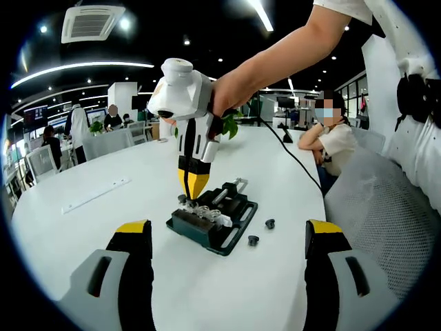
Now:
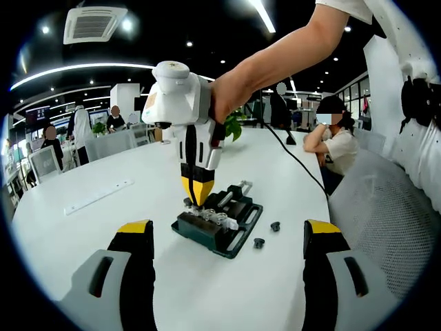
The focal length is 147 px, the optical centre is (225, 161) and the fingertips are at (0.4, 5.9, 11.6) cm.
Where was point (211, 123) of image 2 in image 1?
[210, 116]
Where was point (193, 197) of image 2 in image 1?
[187, 190]
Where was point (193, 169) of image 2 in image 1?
[189, 161]
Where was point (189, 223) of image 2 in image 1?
[184, 220]
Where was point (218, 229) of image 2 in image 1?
[211, 226]
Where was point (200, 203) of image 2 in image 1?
[193, 196]
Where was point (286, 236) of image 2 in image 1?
[281, 233]
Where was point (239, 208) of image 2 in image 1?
[233, 205]
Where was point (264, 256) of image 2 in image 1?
[258, 254]
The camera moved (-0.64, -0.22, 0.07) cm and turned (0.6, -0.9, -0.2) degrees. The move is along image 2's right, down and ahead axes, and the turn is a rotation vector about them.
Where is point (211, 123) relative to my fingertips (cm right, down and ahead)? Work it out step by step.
Match in image 1: (210, 116)
Lens distortion: small
Corrected for the turn = (210, 116) rotated by (-0.6, 0.9, 0.2) degrees = (213, 118)
Disparity in y = 118 − 123 = -5 px, too small to triangulate
Depth by eye ≈ 17.7 cm
Right of the camera ≈ -1.7 cm
Down from the camera ≈ -4.8 cm
From the fingertips = (right, down, depth) − fingertips = (-1.7, -4.8, 17.7) − (0.4, 5.9, 11.6) = (-2.1, -10.7, 6.1) cm
Is that point where the fingertips would close? no
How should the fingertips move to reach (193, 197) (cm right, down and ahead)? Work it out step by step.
Match in image 1: (187, 190)
Lens distortion: small
Corrected for the turn = (187, 190) rotated by (-0.6, 0.9, 0.2) degrees = (189, 191)
Disparity in y = 191 − 197 = -6 px, too small to triangulate
Depth by eye ≈ 22.9 cm
Right of the camera ≈ -5.1 cm
Down from the camera ≈ 5.8 cm
From the fingertips = (right, down, depth) − fingertips = (-5.1, 5.8, 22.9) − (0.4, 5.9, 11.6) = (-5.5, -0.1, 11.3) cm
Is that point where the fingertips would close? no
